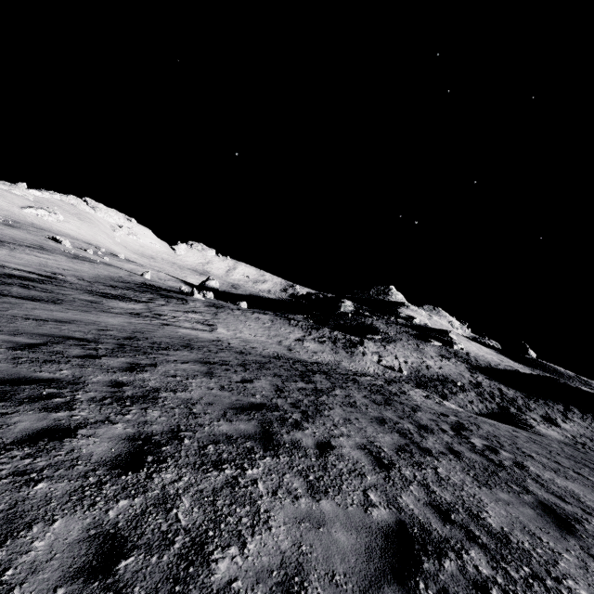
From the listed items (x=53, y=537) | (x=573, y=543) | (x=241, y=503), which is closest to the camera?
(x=53, y=537)

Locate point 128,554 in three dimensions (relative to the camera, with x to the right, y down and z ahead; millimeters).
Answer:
(-1256, 1921, 2215)

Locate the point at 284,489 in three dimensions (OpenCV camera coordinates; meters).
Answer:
(-0.15, 2.38, 3.67)

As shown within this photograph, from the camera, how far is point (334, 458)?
198 inches

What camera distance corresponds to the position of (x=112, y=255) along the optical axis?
71.4 meters

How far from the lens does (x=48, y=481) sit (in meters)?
2.73

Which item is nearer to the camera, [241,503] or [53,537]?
[53,537]

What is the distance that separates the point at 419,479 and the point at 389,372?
20843mm

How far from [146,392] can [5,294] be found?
35.6ft

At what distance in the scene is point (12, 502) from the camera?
239cm

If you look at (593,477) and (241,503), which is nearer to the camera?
(241,503)

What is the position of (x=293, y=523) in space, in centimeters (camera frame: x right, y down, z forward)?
(-3, 235, 307)

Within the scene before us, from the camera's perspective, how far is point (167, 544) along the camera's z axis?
240 cm

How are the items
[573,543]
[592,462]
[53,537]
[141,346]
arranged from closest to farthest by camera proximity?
1. [53,537]
2. [573,543]
3. [141,346]
4. [592,462]

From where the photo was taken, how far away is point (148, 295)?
2672 centimetres

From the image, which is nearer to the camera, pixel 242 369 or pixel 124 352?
pixel 124 352

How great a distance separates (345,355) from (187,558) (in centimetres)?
2433

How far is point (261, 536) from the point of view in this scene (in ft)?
9.07

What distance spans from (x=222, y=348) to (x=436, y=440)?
9.85m

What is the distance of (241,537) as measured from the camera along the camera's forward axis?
106 inches

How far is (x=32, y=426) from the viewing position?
354 centimetres

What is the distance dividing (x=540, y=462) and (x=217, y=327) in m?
19.0

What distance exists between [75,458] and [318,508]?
2742mm
